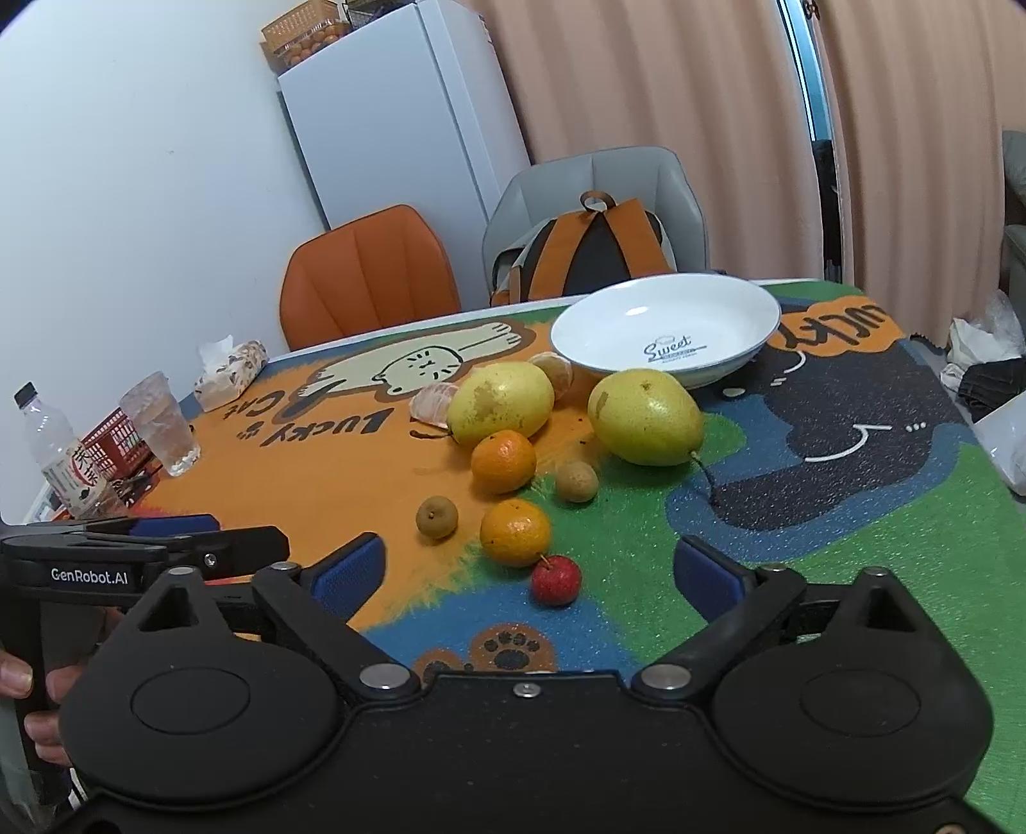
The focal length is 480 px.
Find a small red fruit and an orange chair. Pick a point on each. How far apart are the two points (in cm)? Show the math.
Small red fruit: pixel (556, 579), depth ≈ 23.3 cm
Orange chair: pixel (369, 276), depth ≈ 118.4 cm
Gap in the image plane ≈ 63.9 cm
Depth gap = 118.4 − 23.3 = 95.1 cm
Total distance = √(gap in the image plane² + depth gap²) = √(63.9² + 95.1²) = 114.6 cm
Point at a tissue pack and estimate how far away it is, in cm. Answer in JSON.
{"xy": [231, 373], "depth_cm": 66.6}
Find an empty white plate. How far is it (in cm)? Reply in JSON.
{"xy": [667, 331], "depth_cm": 44.5}
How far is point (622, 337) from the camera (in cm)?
45.2
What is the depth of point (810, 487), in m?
0.252
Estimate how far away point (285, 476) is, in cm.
42.8
